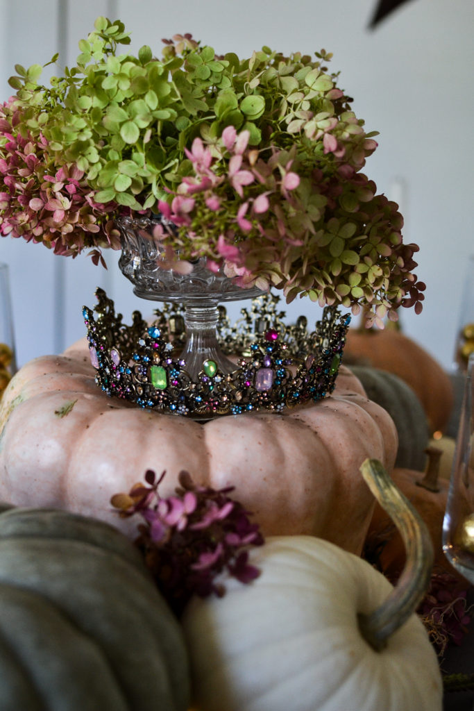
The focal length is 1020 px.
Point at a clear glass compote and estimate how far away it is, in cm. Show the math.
Location: (179, 291)
Edges: (121, 218), (234, 367)
Span in pixels = √((234 − 121)² + (367 − 218)²) = 187 px
Physical span ≈ 11.2 cm
Distance from the camera = focal length × physical span / span in pixels = 1020 × 11.2 / 187 = 61.1 cm
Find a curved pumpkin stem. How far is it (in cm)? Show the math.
Location: (413, 563)
Edges: (376, 459), (384, 646)
Span in pixels = √((384 − 376)² + (646 − 459)²) = 187 px
Physical span ≈ 8.8 cm
Distance from the camera = focal length × physical span / span in pixels = 1020 × 8.8 / 187 = 48.0 cm
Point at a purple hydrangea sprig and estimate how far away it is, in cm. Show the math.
Location: (190, 536)
Edges: (130, 489), (250, 582)
Span in pixels = √((250 − 130)² + (582 − 489)²) = 152 px
Physical span ≈ 7.2 cm
Distance from the camera = focal length × physical span / span in pixels = 1020 × 7.2 / 152 = 48.3 cm
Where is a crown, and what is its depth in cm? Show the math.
Location: (216, 391)
Edges: (91, 357), (341, 361)
Span in pixels = √((341 − 91)² + (361 − 357)²) = 250 px
Physical span ≈ 14.7 cm
Distance from the camera = focal length × physical span / span in pixels = 1020 × 14.7 / 250 = 60.0 cm
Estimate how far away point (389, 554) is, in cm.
66.0
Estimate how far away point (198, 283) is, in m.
0.597
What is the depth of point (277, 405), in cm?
59.9
